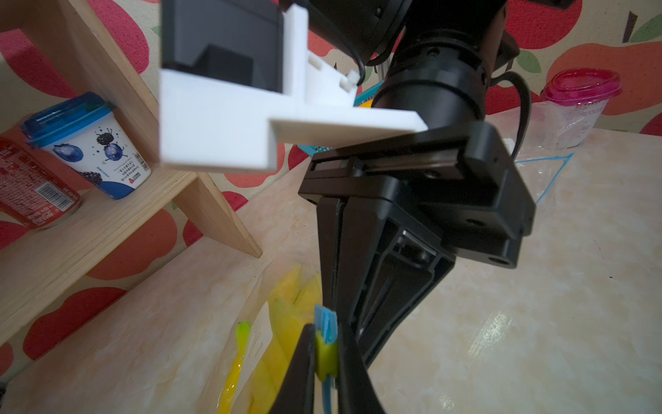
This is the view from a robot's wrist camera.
Prompt: How far does the camera sit from the green slider near (326, 349) in inches?
Response: It's 3.0 inches away.

Prompt: Is the distance from the camera to the spot at pixel (54, 277) greater than the distance to the spot at pixel (369, 126)? (Y/N)
Response: Y

Prompt: Tell me which of the spot at pixel (261, 197) and the spot at pixel (333, 391) is more distant from the lens.
Response: I'd go with the spot at pixel (261, 197).

Prompt: Distance between the spot at pixel (68, 207) and the green slider near (326, 349) please
Use inches.
Response: I get 18.0 inches.

Prompt: How far back from the lens is the spot at pixel (198, 326) in inches?
Response: It's roughly 15.9 inches from the lens.

Prompt: What is the Euclidean distance between the spot at pixel (198, 326) and the spot at pixel (555, 305) in inches?
Response: roughly 20.7 inches

Prompt: Estimate depth: the spot at pixel (555, 305). Use inches.
Response: Around 11.2 inches.

